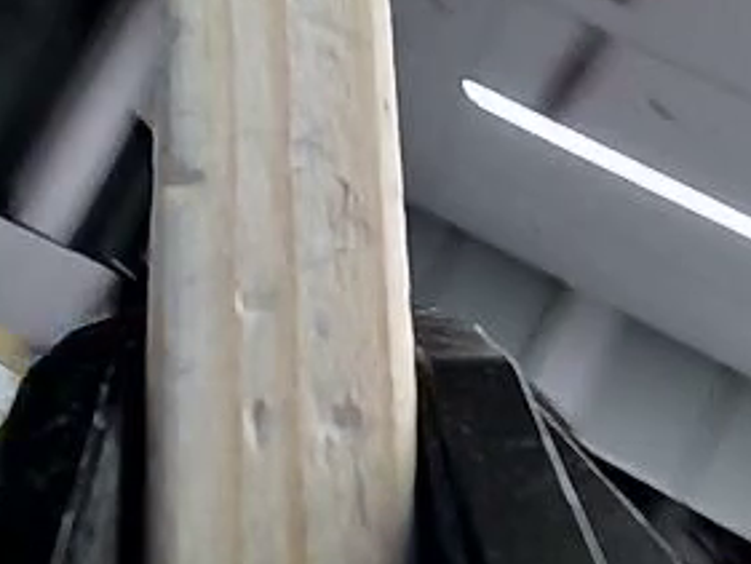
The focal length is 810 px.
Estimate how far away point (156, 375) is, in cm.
6.9
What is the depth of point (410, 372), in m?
0.069
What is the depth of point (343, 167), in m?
0.074
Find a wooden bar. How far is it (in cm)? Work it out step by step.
Pixel: (281, 370)
Opposite edges: (153, 269), (404, 269)
Apparent size = 404 − 153 = 251 px
Physical size ≈ 2.2 cm
Distance from the camera = focal length × physical size ÷ apparent size = 810 × 2.2 ÷ 251 = 7.1 cm
